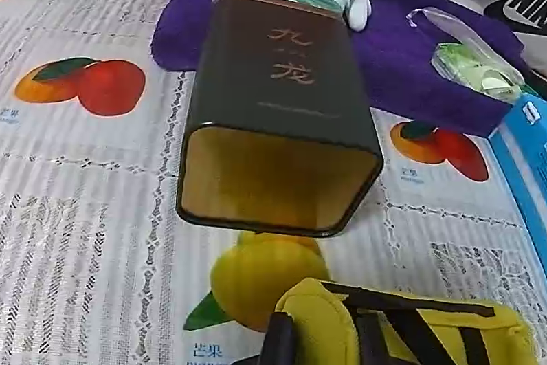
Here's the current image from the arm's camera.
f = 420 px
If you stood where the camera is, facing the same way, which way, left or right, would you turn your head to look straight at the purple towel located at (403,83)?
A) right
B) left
A
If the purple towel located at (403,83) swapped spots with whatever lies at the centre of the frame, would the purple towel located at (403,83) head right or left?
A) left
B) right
A
